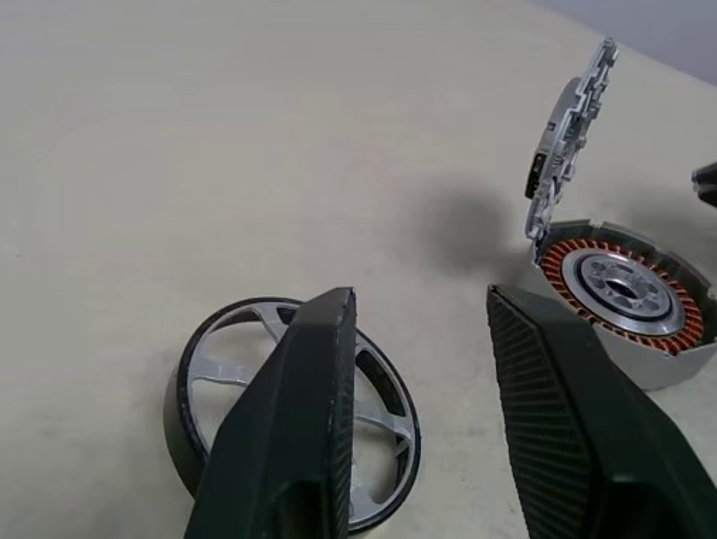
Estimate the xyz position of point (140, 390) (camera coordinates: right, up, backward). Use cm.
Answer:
(-7.4, -4.1, -19.2)

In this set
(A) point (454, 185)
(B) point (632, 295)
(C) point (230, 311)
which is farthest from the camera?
(A) point (454, 185)

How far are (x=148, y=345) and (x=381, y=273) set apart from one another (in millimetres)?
108

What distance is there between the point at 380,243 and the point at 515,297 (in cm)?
18.7

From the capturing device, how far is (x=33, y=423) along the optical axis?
6.92 inches

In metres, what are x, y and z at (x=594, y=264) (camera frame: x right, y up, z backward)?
(0.111, 0.002, -0.262)

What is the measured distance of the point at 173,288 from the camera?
0.757 feet

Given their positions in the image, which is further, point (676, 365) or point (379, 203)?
point (379, 203)

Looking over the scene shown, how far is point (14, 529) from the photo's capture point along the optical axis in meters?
0.152

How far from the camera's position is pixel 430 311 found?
249mm

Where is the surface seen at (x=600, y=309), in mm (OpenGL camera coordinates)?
(102, -17, -236)

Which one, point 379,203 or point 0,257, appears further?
point 379,203

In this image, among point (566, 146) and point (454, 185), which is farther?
point (454, 185)

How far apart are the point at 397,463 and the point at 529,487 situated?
0.107 m

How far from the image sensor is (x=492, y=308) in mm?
104

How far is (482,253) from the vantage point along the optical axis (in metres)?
0.287

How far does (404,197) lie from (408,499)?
175mm

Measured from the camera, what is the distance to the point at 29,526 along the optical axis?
15.3 cm

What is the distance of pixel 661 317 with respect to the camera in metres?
0.241

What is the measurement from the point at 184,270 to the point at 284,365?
179 mm

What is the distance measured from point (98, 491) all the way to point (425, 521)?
0.098m

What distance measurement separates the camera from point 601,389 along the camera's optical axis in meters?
0.069

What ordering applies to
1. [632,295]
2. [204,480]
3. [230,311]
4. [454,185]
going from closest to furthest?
[204,480] → [230,311] → [632,295] → [454,185]
